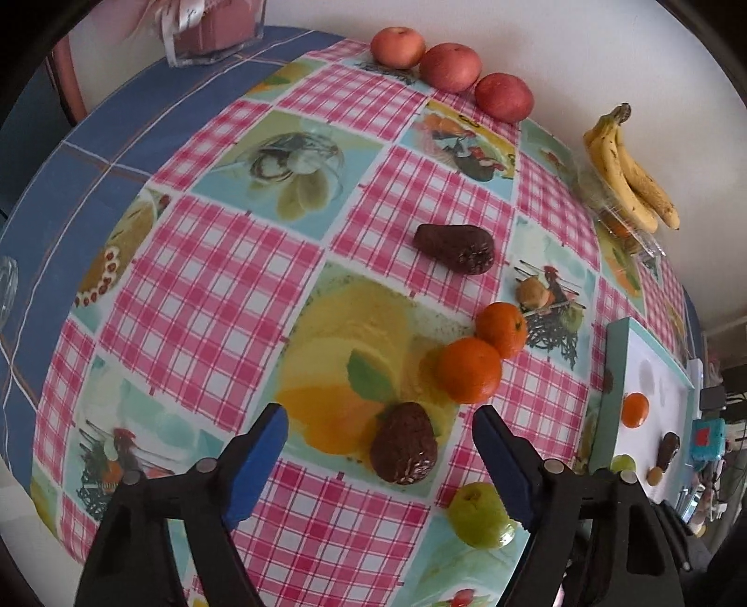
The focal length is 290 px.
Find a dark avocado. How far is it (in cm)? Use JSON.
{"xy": [405, 443], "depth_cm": 13.5}
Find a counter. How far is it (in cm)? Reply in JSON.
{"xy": [210, 290], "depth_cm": 15.3}
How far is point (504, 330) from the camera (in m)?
0.165
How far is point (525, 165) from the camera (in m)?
0.255
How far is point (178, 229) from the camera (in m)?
0.155
